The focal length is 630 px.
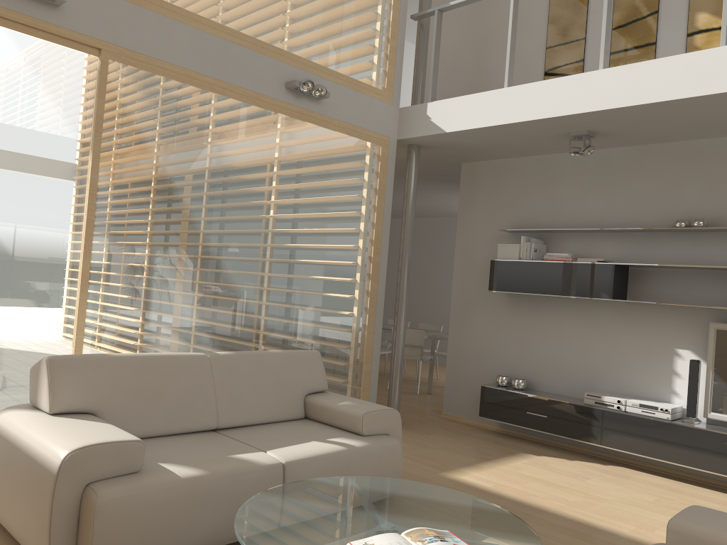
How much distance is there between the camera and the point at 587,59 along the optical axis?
228 inches

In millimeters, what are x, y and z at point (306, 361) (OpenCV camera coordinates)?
(-375, 584, 4130)

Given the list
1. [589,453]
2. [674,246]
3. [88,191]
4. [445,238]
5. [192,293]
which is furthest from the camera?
[445,238]

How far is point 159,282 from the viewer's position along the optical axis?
426 cm

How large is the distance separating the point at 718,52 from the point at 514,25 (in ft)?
5.51

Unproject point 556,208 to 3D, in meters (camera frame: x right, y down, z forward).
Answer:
(1.81, -0.60, 5.91)

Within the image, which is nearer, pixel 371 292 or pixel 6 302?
pixel 6 302

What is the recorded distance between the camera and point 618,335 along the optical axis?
5.42 metres

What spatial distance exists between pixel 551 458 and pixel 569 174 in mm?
2555

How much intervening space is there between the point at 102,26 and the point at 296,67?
1551mm

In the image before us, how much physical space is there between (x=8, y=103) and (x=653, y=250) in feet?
15.8

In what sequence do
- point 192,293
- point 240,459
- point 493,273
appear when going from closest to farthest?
point 240,459, point 192,293, point 493,273

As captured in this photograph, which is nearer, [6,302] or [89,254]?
[6,302]

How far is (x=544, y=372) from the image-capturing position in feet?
19.3

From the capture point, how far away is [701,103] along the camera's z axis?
13.8 ft

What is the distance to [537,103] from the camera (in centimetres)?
488

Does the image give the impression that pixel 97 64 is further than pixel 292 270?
No

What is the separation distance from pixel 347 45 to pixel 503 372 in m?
3.38

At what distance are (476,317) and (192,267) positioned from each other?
3.14 m

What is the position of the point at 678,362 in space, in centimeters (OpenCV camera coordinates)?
(253, 72, 506)

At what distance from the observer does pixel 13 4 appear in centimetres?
356

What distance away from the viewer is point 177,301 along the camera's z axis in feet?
14.3

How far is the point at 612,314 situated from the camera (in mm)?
5464
